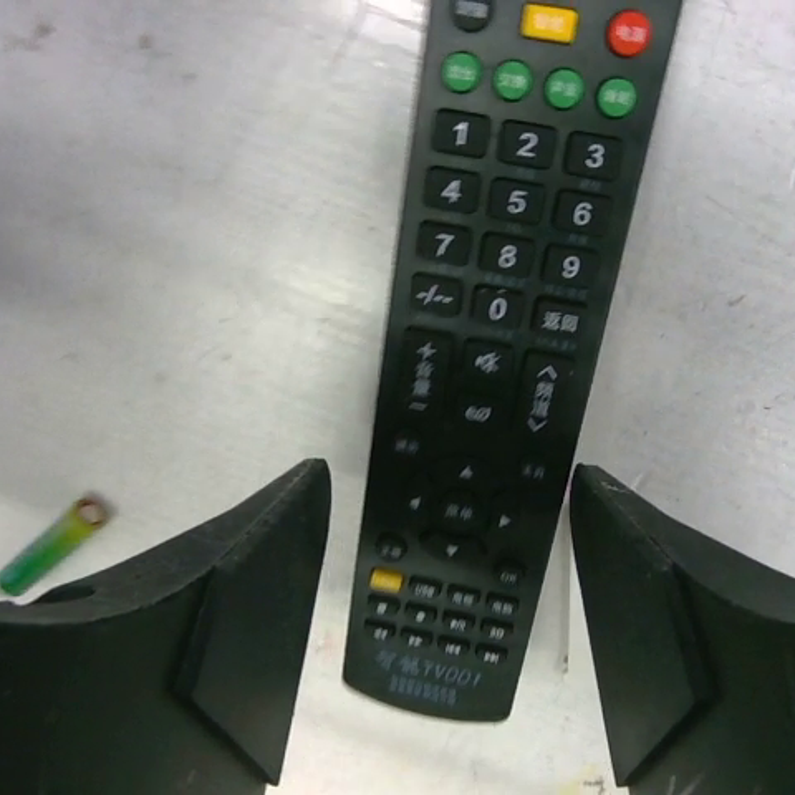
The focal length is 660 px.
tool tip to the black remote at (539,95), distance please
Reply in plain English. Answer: Something like 0.082 m.
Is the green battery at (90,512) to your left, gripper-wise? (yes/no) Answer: yes
